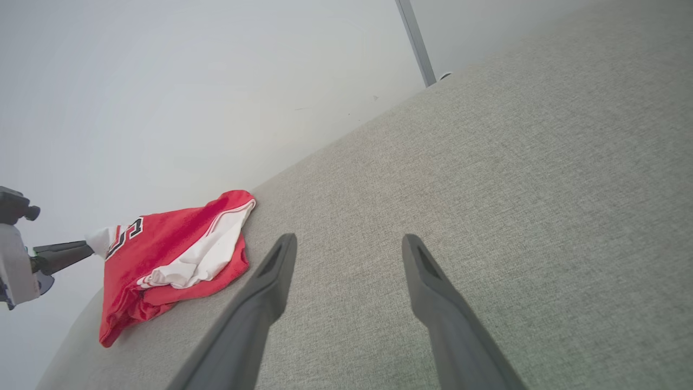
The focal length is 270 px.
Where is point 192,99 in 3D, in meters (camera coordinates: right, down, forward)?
(-0.316, -0.239, 0.539)

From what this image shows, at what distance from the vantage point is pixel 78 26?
17.53 inches

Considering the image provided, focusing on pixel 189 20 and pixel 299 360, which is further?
pixel 189 20

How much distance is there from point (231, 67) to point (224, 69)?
1.4cm

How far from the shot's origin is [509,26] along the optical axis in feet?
1.782

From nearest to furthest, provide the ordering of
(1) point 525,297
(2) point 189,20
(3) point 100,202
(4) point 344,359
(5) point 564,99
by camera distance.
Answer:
(1) point 525,297 < (4) point 344,359 < (5) point 564,99 < (2) point 189,20 < (3) point 100,202

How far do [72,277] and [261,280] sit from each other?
3.725 ft

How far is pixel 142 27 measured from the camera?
1.504ft

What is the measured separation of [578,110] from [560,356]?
185 millimetres

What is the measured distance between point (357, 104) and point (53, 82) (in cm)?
61.0

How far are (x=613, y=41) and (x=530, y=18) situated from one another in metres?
0.412

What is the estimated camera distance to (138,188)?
65.1 centimetres

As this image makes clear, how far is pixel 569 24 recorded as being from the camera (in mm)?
294

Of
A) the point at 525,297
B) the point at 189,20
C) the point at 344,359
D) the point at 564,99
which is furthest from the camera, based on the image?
the point at 189,20

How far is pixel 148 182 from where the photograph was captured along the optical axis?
2.105 feet

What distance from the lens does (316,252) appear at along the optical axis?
239 mm

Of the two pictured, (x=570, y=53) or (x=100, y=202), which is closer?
(x=570, y=53)

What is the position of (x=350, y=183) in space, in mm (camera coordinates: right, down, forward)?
(4, -34, 283)

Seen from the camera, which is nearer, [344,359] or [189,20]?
[344,359]

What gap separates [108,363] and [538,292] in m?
0.440

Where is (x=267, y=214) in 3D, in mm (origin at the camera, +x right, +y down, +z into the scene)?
(-100, -2, 335)

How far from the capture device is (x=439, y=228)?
0.192m

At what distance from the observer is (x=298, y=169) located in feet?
1.325
